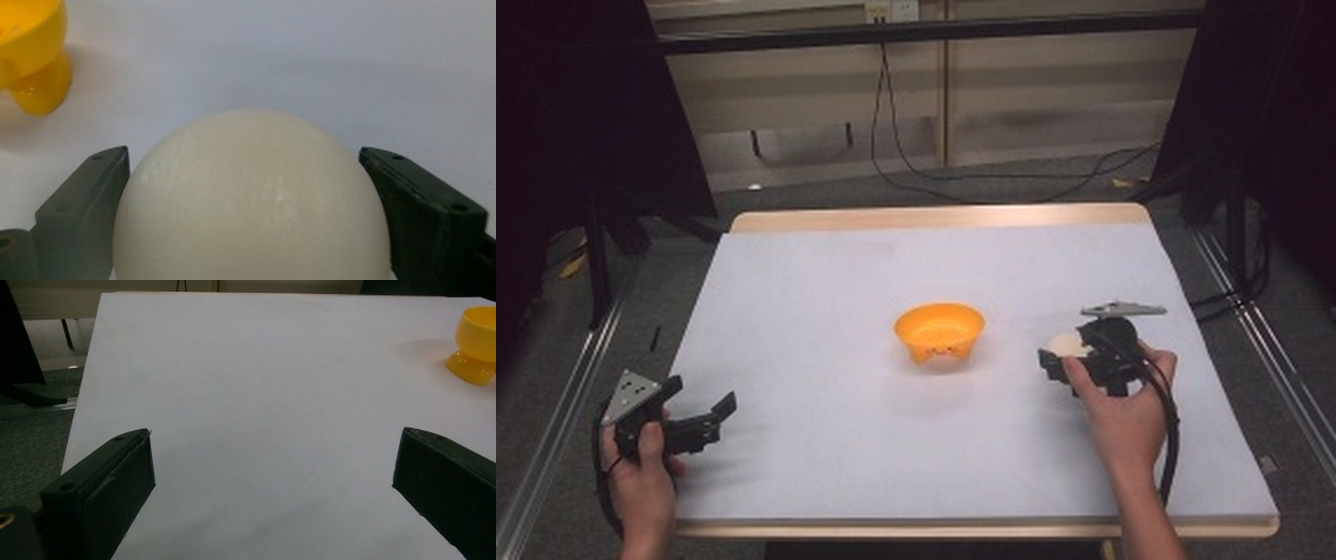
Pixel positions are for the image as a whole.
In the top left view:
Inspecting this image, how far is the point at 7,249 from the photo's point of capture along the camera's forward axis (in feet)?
0.190

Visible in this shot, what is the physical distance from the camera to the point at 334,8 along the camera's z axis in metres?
0.216

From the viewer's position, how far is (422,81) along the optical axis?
0.187 m

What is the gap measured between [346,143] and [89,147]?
0.421 ft

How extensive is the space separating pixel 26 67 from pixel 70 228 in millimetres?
123

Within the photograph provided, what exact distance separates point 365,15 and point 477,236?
17.1 cm

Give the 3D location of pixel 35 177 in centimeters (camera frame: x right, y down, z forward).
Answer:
(-10.7, 1.9, 16.2)

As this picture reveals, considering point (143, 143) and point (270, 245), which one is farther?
point (143, 143)

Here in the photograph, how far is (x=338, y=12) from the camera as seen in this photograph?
0.214 metres

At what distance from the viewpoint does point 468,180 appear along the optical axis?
0.522 ft

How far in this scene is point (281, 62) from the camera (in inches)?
7.68

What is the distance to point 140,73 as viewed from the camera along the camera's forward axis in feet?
0.634

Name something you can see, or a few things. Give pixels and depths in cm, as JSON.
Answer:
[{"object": "ball", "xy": [250, 227], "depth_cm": 6.6}]

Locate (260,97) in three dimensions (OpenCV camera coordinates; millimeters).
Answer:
(6, -22, 184)

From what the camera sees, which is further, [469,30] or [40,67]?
[469,30]

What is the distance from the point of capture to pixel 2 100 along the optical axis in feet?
0.610

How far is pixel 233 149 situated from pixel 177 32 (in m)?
0.156

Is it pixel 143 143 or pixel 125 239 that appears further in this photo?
pixel 143 143
